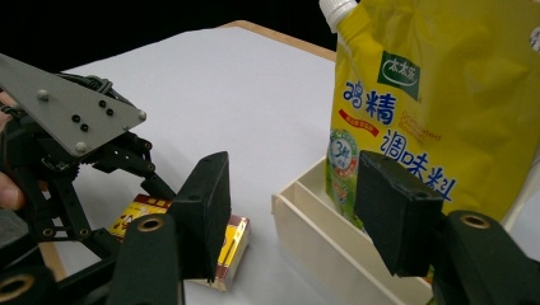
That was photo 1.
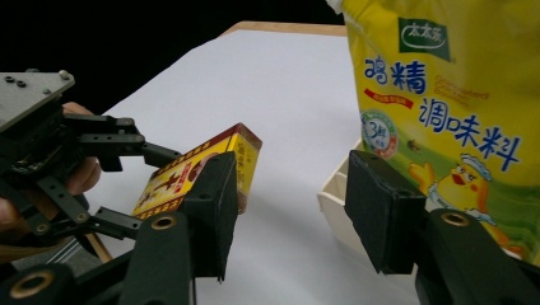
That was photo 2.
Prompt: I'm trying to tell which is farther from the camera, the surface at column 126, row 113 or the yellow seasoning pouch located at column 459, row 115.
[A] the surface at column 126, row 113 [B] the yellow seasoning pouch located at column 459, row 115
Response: A

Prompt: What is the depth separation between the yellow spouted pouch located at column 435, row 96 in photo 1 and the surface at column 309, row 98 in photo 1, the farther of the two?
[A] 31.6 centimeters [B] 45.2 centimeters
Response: A

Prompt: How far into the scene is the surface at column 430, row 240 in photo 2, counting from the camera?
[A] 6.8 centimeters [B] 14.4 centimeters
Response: A

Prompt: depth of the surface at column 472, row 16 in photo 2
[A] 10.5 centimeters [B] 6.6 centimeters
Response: A

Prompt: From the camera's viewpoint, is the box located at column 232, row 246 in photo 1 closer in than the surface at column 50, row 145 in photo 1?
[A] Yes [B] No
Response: B

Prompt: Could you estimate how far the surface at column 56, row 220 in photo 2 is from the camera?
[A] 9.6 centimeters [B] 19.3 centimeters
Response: B

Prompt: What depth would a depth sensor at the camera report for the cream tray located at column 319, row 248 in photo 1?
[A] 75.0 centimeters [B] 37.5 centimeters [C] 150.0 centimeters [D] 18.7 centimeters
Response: D

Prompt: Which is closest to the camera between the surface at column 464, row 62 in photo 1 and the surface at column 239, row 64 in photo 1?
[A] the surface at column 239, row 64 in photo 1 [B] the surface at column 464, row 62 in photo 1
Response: B

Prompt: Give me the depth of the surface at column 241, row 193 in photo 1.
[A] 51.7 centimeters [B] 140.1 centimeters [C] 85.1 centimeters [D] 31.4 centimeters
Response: D

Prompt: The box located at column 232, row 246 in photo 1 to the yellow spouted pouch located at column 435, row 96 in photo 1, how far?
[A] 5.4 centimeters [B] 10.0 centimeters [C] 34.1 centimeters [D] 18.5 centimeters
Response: D

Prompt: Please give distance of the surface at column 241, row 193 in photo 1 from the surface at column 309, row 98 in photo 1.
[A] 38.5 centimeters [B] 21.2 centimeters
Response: B

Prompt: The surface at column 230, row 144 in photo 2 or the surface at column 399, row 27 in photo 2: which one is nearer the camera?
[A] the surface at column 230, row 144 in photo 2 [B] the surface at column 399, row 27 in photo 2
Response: B

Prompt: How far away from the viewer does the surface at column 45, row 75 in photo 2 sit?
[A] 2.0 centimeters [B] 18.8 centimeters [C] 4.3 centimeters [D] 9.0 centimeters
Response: B

